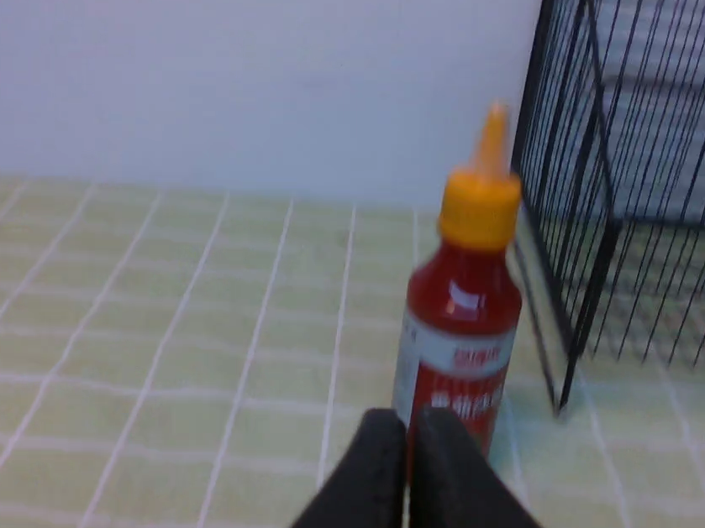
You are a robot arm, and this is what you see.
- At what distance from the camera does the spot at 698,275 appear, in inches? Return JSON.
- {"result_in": 22}
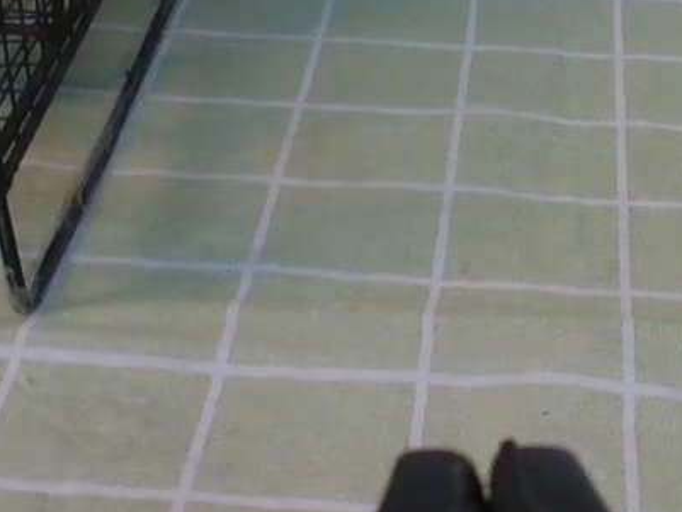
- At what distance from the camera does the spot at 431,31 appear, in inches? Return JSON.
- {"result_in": 20}
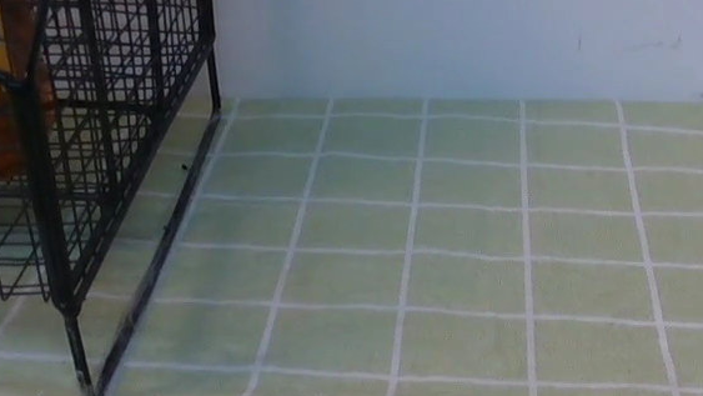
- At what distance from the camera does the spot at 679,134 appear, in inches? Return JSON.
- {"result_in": 22}
